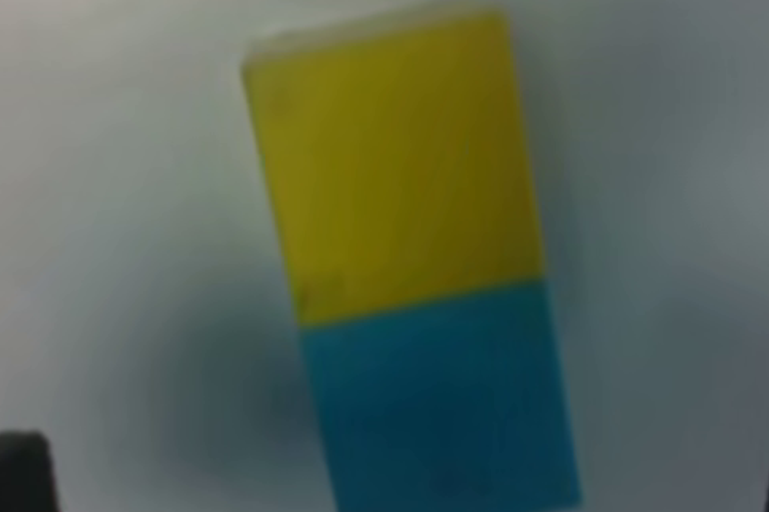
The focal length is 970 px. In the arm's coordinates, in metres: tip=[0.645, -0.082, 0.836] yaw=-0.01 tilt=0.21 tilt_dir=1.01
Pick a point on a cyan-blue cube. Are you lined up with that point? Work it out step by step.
Cyan-blue cube: pixel (439, 412)
Going straight down, the gripper lands at: (353, 369)
Offset right in the picture ≈ 0.014 m
Offset up in the picture ≈ -0.008 m
Picture right, in the arm's axes = (cos(yaw), sin(yaw)) = (cos(-0.01), sin(-0.01)) = (1.000, -0.010)
Picture up, in the arm's axes = (-sin(yaw), cos(yaw)) = (0.010, 1.000)
Move = offset right * picture right + offset up * picture up = 0.014 * (1.000, -0.010) + (-0.008) * (0.010, 1.000) = (0.014, -0.008) m
Goal = tip + move = (0.645, -0.082) + (0.014, -0.008) = (0.659, -0.090) m
Distance to move = sqrt(0.014^2 + (-0.008)^2) = 0.016 m
Lined up (within 0.02 m)? 0.016 < 0.02, so yes
